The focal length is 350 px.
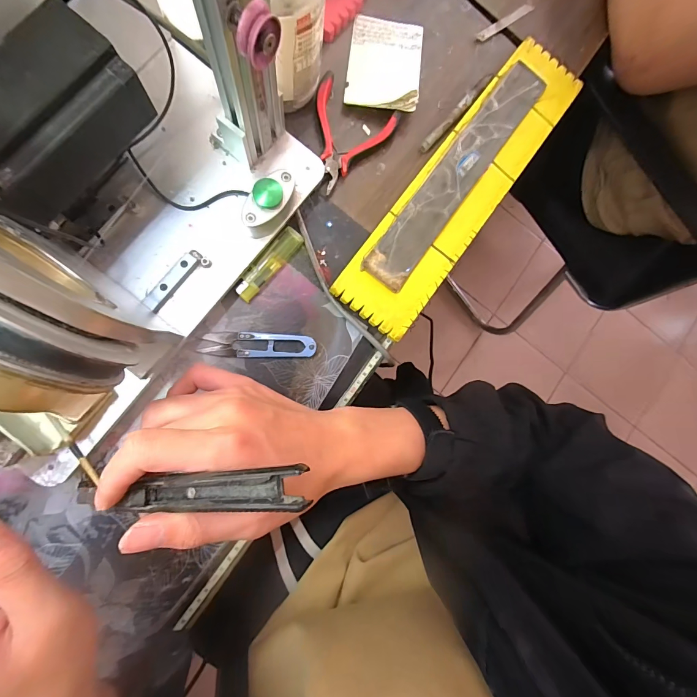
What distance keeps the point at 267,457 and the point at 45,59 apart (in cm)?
25.0

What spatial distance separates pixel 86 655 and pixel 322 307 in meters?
0.272

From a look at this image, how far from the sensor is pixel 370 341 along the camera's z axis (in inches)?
13.09

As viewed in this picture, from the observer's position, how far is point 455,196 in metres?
0.339

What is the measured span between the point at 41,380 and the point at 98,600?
0.259m

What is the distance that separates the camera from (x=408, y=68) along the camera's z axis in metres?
0.350

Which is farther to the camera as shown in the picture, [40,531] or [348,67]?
[348,67]

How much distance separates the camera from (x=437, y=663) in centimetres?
24.1

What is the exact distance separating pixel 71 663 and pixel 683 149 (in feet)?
2.384

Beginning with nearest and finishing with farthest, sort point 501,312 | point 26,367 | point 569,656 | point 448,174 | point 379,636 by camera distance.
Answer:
point 26,367, point 569,656, point 379,636, point 448,174, point 501,312

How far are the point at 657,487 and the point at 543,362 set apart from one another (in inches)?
36.17

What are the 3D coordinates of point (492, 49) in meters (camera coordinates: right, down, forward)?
(0.152, -0.316, 0.369)

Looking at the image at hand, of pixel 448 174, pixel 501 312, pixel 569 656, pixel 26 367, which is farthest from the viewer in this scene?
pixel 501 312

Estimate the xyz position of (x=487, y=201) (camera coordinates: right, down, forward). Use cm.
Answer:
(13.8, -14.7, 34.8)

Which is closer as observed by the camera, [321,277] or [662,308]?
[321,277]

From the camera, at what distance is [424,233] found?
330mm

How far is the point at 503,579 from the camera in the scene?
224 millimetres

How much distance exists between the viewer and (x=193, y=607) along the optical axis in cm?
29.7

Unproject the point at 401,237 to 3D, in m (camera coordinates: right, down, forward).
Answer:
(0.049, -0.103, 0.326)

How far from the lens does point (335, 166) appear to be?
33.2 cm

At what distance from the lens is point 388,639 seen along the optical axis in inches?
10.78

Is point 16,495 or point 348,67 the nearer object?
point 16,495
